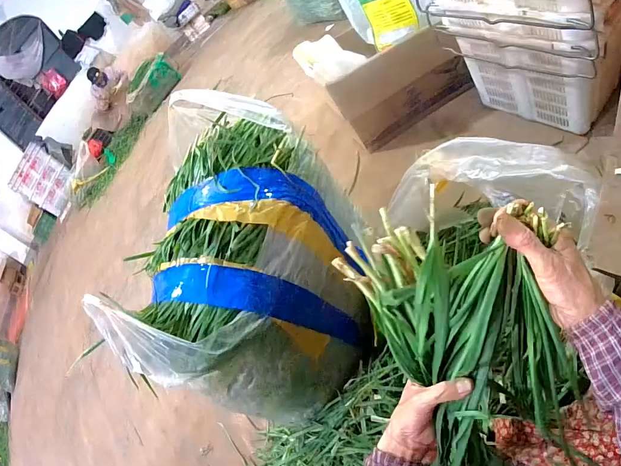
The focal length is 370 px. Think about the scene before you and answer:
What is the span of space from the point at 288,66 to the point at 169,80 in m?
1.952

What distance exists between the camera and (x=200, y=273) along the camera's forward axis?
22.71 inches

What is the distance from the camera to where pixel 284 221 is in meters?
0.572

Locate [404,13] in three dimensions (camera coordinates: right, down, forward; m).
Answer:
(0.263, -0.750, 1.065)

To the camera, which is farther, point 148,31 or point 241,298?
point 148,31

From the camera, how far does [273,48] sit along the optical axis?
2.447 meters

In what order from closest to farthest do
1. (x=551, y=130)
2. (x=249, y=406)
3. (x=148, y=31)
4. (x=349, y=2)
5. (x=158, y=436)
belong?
(x=249, y=406) → (x=551, y=130) → (x=349, y=2) → (x=158, y=436) → (x=148, y=31)

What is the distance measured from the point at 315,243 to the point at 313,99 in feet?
4.176

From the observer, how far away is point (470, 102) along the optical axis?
1163mm

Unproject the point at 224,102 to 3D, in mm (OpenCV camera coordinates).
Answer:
(-168, -235, 639)

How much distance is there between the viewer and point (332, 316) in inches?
25.98

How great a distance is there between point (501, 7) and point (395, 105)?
530 mm

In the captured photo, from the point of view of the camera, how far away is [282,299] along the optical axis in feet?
1.857

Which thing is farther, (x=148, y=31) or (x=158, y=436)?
(x=148, y=31)

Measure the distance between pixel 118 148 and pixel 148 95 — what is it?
0.579 m

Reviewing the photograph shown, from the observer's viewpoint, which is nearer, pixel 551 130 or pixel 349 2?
pixel 551 130

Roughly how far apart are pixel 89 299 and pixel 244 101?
429 millimetres

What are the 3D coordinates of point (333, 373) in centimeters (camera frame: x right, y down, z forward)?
(3.8, 27.9, 70.4)

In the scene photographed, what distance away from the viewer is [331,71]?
102.9 cm

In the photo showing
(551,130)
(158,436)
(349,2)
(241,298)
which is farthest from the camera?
(158,436)

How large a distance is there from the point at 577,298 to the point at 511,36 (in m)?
0.777

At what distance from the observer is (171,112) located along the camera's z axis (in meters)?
0.659

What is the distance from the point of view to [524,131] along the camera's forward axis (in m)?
0.917
